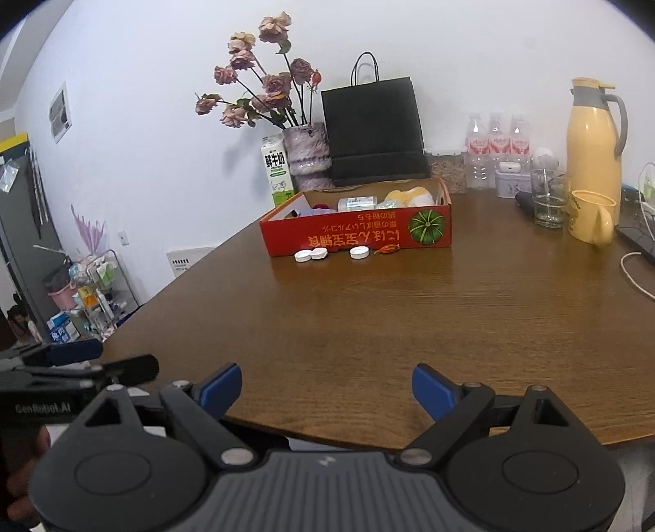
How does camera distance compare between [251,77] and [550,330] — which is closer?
[550,330]

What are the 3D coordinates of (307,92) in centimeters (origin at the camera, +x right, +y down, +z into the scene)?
(-6.3, -58.7, 73.7)

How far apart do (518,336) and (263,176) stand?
981 millimetres

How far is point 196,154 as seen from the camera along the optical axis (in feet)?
3.44

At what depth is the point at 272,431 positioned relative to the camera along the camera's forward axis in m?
0.24

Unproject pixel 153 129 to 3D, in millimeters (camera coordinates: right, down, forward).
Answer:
(-777, -733, 1038)

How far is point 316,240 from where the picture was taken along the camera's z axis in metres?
0.52

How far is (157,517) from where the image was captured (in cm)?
3.5

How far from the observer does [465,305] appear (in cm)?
32.6

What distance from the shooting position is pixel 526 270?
35.9 cm

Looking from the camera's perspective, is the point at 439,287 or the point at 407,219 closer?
the point at 439,287

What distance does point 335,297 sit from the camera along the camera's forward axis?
0.40 m

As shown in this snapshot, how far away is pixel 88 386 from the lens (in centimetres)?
11.7

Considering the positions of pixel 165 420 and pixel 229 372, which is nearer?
pixel 165 420

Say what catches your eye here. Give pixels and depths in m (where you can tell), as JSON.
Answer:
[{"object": "cart", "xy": [100, 294], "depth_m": 1.501}, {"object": "black paper bag", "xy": [375, 131], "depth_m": 0.711}, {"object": "yellow flask", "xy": [594, 143]}, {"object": "glass", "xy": [548, 200]}, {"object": "orange rubber band", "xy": [388, 249]}, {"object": "milk carton", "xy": [278, 172], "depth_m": 0.880}]

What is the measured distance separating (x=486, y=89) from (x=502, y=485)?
3.028 feet

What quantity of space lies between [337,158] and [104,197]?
148.8cm

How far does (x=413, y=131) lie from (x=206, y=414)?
2.588 feet
